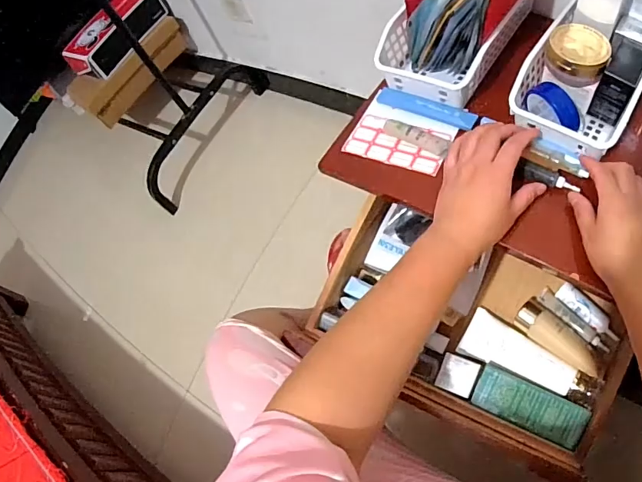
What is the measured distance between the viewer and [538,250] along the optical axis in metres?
0.446

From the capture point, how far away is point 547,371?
0.478 m

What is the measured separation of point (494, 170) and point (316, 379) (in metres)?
0.256

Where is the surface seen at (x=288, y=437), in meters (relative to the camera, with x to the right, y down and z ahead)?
(-0.028, 0.135, 0.314)

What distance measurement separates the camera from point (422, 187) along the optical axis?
52.0 centimetres

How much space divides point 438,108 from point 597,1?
0.224 metres

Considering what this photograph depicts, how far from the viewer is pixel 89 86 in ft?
4.066

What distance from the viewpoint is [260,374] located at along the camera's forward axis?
51.7 centimetres

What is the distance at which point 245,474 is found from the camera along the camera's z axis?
0.951ft

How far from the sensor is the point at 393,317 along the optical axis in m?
0.388

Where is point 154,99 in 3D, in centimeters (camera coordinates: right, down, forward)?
(-56.5, -46.2, 143.0)

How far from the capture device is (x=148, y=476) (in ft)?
2.628

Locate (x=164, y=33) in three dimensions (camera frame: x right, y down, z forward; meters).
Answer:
(-0.475, -0.582, 1.193)

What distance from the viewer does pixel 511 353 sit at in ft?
1.654
